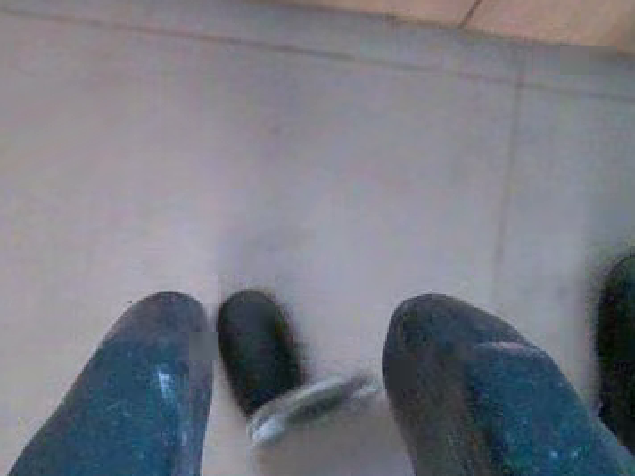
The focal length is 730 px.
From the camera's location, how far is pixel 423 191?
691 millimetres

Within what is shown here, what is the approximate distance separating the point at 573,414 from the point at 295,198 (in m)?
0.62

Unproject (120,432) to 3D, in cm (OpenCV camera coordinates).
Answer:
(-1.7, 1.7, 6.0)

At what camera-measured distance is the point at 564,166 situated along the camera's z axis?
708 mm

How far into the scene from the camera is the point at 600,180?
70.8 centimetres

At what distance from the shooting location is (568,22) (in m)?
0.65

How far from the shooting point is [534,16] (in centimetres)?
65.1

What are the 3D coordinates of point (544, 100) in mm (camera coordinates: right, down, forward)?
(210, -128, 704)

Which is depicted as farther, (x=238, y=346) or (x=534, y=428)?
(x=238, y=346)

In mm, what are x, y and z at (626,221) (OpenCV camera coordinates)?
(288, -14, 708)

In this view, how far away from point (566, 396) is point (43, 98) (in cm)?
66.9

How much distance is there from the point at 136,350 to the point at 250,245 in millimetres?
605

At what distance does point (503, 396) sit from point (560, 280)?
0.67 m

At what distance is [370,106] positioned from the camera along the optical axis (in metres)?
0.69

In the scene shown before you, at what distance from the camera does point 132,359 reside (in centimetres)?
7.0

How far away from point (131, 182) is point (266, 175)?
126mm

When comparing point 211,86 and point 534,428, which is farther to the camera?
point 211,86

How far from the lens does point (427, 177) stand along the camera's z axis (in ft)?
2.27

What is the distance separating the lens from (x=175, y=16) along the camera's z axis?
2.188 ft

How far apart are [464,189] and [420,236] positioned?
0.06m
